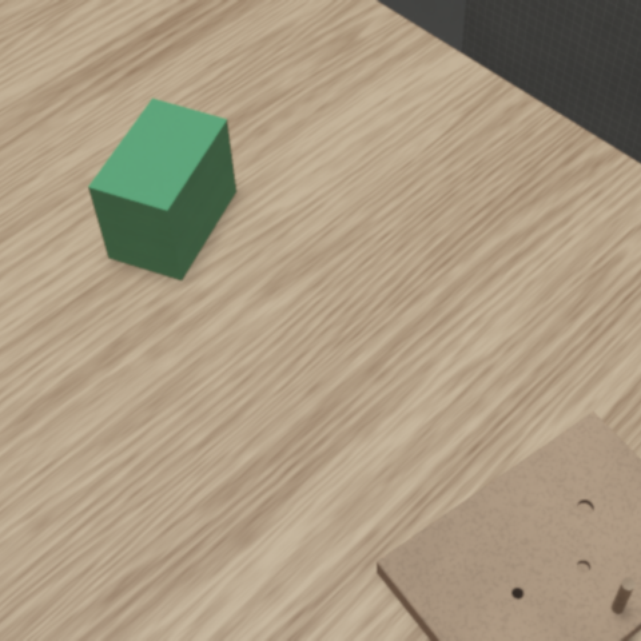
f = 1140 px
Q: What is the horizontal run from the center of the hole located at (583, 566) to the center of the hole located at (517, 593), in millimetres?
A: about 29 millimetres
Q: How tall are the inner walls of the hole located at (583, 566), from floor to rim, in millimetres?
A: about 3 millimetres
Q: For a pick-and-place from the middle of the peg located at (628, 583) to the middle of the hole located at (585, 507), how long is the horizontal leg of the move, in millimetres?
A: about 44 millimetres
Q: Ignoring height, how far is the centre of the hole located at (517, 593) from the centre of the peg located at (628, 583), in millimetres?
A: about 38 millimetres
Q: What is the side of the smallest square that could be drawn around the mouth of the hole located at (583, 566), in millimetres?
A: about 6 millimetres
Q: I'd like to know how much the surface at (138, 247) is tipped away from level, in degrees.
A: about 90°
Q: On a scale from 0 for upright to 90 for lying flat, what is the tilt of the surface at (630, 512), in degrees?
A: about 90°
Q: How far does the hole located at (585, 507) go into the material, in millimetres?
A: about 3 millimetres
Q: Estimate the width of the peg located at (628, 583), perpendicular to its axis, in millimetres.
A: about 5 millimetres
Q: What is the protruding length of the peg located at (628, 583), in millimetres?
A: about 23 millimetres
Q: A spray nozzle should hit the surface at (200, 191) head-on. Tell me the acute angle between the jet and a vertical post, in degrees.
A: about 90°
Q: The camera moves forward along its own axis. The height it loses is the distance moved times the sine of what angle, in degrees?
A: about 54°
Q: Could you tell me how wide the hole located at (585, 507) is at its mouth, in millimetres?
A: about 7 millimetres
